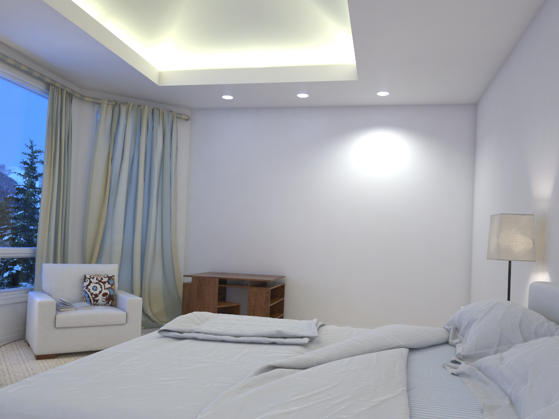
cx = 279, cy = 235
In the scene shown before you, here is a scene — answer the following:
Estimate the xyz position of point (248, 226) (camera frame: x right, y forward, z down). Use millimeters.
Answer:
(-359, 5522, -106)

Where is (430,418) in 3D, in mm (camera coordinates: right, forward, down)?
(403, 1284, 486)

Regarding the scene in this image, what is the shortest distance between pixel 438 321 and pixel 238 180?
2679 millimetres

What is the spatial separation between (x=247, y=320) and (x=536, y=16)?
266 centimetres

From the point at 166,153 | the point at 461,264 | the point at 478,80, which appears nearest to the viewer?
the point at 478,80

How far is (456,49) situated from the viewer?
12.2ft

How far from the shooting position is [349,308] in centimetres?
526

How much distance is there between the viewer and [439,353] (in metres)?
2.10

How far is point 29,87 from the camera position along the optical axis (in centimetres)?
439

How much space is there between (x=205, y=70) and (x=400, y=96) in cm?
198

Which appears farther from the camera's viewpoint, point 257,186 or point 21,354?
point 257,186

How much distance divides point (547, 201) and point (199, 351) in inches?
84.7

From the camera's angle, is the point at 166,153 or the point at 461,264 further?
the point at 166,153

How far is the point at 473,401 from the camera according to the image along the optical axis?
1.44 meters

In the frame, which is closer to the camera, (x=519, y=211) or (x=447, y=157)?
(x=519, y=211)

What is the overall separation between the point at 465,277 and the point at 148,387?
4.30 metres

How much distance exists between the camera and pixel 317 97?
16.6ft

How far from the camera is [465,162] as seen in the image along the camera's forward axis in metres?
5.06

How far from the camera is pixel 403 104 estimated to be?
5.17m

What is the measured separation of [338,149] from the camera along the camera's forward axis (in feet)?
17.5

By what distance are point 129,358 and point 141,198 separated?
3766 mm

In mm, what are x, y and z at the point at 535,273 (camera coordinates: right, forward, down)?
(1553, 2930, 231)

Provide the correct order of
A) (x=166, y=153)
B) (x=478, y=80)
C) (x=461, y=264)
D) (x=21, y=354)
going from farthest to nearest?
(x=166, y=153)
(x=461, y=264)
(x=478, y=80)
(x=21, y=354)
